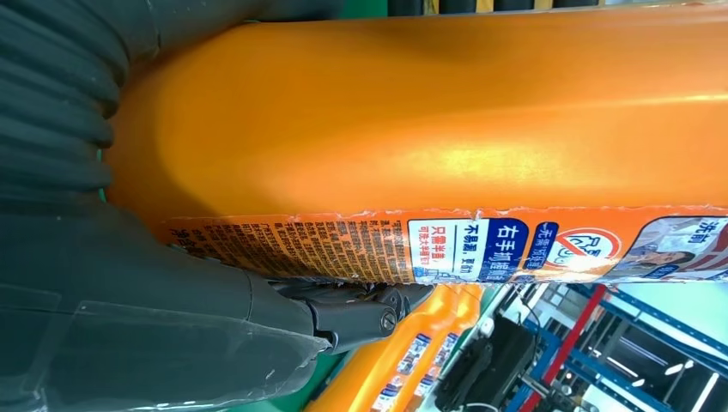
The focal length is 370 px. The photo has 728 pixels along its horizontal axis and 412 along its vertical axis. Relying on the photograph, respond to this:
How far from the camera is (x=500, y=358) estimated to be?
807mm

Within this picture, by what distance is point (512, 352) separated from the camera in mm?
813

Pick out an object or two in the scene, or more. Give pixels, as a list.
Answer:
- back label (481, 245)

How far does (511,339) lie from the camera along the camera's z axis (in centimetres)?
82.8
